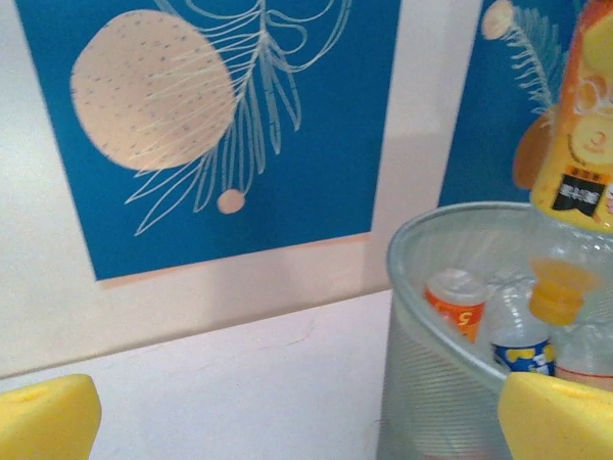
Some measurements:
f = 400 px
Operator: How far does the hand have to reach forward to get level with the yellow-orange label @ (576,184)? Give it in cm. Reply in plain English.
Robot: The fingertips would draw level with the yellow-orange label @ (576,184) after a forward move of 15.4 centimeters.
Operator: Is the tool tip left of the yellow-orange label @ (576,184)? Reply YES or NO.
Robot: YES.
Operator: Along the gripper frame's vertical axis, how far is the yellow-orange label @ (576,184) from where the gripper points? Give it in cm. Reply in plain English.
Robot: Viewed through the wrist-mounted camera, the yellow-orange label @ (576,184) is displaced vertically from the gripper's boresight by 0.4 centimeters up.
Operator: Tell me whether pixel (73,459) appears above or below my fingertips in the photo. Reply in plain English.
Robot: In the photo, pixel (73,459) is below the fingertips.
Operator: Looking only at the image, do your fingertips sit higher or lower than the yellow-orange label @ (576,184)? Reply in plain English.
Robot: In the image, the fingertips appear lower than the yellow-orange label @ (576,184).
